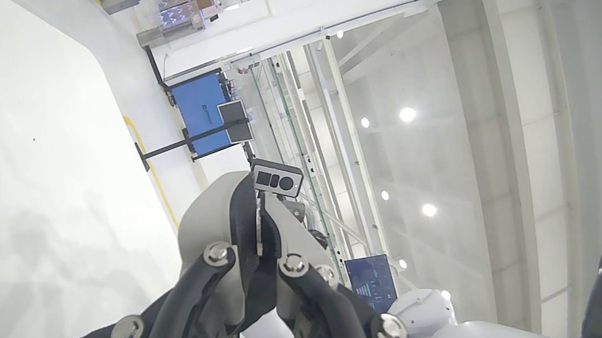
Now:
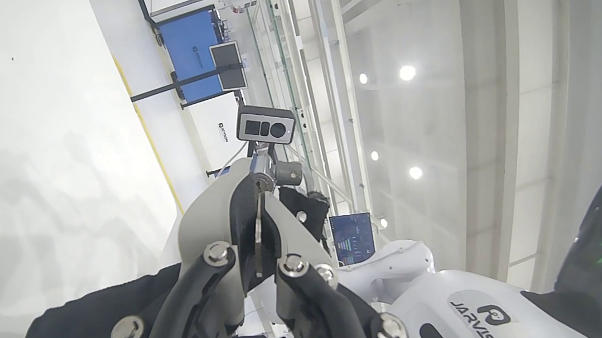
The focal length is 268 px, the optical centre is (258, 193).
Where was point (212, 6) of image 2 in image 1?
[219, 69]
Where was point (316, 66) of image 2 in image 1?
[318, 115]
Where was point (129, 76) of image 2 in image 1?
[143, 135]
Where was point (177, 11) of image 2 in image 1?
[187, 75]
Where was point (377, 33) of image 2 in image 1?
[374, 81]
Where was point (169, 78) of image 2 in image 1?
[181, 134]
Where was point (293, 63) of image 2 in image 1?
[297, 113]
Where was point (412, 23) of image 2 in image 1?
[406, 69]
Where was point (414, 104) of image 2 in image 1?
[419, 143]
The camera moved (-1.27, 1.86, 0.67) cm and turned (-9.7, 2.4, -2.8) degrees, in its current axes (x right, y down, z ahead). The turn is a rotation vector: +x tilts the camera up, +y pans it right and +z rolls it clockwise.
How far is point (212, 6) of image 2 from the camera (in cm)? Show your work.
In image 1: (219, 69)
Lens distortion: small
Without the rotation = (219, 69) rotated by (9.7, -2.4, 2.8) degrees = (211, 5)
Parallax in x = 211 - 212 = -1 px, too small to triangulate
Depth ≈ 398.8 cm
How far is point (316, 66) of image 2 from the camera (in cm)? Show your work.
In image 1: (318, 115)
Lens distortion: small
Without the rotation = (318, 115) rotated by (9.7, -2.4, 2.8) degrees = (315, 67)
Parallax in x = 315 - 316 = -1 px, too small to triangulate
Depth ≈ 581.1 cm
